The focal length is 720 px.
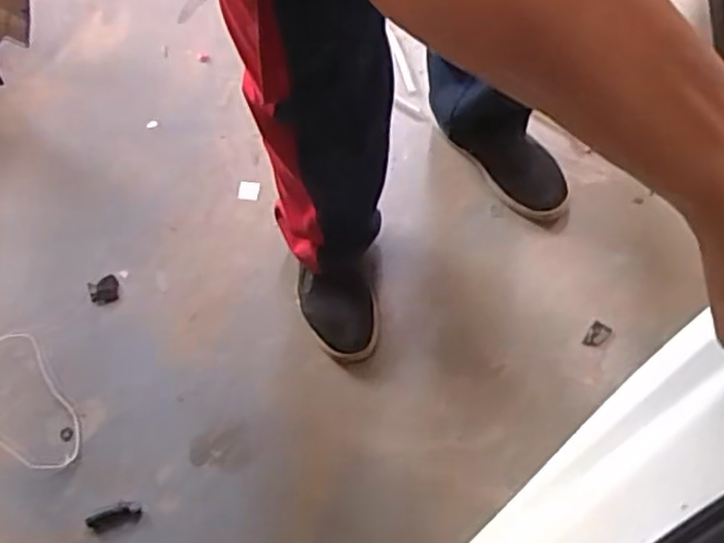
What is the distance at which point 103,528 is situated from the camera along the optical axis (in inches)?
35.94

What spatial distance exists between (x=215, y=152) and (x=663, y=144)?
3.088 feet

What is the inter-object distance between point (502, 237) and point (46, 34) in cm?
90.4

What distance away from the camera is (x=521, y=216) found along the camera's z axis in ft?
3.62

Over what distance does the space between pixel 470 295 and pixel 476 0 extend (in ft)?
2.58

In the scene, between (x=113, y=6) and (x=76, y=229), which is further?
(x=113, y=6)

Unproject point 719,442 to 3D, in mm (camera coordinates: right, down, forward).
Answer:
(209, 100, 420)

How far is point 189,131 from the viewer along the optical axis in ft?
3.90

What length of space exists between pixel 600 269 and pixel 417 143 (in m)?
0.35

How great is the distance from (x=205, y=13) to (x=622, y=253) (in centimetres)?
83.8

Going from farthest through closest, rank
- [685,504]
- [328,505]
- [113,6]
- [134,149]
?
[113,6] → [134,149] → [328,505] → [685,504]

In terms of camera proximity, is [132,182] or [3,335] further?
[132,182]

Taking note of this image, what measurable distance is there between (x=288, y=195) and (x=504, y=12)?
61.1 centimetres

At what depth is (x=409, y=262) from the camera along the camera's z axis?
109.9cm

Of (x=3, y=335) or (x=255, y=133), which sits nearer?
(x=3, y=335)

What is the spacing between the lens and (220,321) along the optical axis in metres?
1.04

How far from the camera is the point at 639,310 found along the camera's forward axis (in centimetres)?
102.2

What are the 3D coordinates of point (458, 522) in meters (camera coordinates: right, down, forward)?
(0.121, 0.317, 0.904)

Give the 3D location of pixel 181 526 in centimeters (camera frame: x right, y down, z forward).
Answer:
(-23.3, 32.8, 92.4)

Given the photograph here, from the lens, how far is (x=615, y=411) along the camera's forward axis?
0.48 metres

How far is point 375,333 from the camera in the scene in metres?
1.03

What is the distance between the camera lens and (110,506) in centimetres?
92.6

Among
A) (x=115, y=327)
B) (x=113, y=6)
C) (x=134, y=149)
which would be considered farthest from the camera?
(x=113, y=6)
